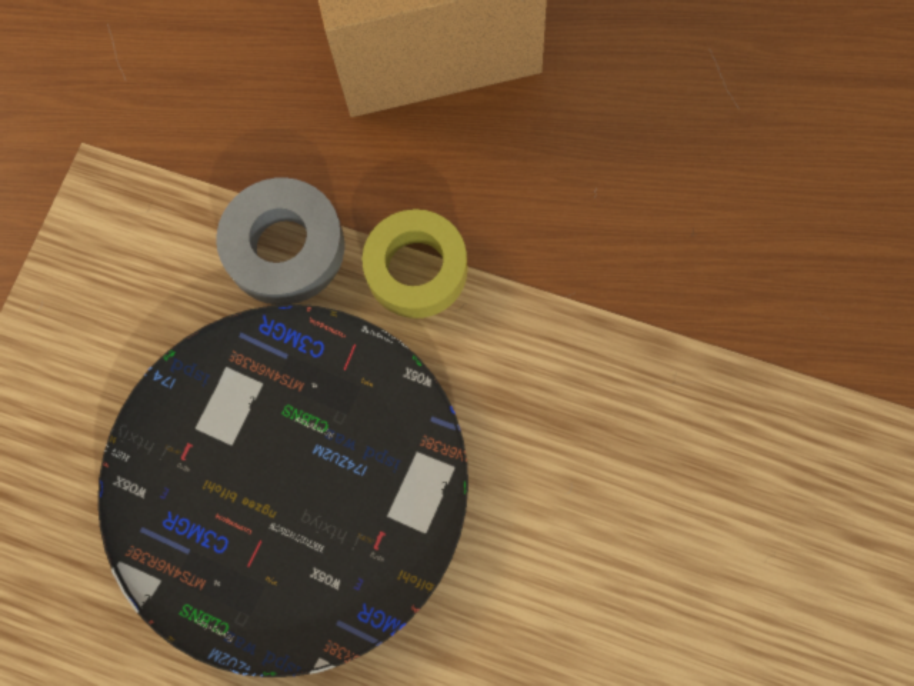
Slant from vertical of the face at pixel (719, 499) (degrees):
90 degrees
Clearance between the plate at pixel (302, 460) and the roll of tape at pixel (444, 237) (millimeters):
14mm
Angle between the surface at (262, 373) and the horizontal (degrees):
0 degrees
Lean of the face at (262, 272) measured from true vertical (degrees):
90 degrees
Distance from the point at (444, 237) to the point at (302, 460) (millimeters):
142mm
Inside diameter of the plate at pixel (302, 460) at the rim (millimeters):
190mm
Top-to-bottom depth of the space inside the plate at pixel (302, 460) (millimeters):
14mm
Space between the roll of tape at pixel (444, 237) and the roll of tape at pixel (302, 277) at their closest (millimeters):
14mm
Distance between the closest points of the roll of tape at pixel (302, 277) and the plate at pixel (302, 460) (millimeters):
5mm
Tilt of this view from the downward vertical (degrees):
16 degrees
